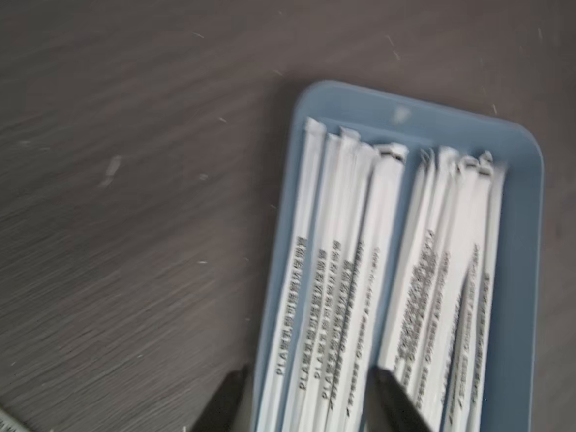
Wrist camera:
Compute the norm of the vector from point (121, 302) to point (378, 255). Use meters.
Answer: 0.179 m.
How far would I have to move to get from point (332, 316) to point (474, 264) in a straight line, in meters?
Answer: 0.117 m.
0.1 m — is point (378, 255) closer than that to the camera? (Y/N)
Answer: N.
Depth reading at point (474, 264), in meters?
Answer: 0.247 m.
How far is point (332, 316) from me, looking through this camera, in meters?
Answer: 0.229 m.
Need depth of point (121, 302) from the camera. Use meters.
Answer: 0.225 m.
What's the camera depth reading for point (138, 155), in meters?
Answer: 0.234 m.
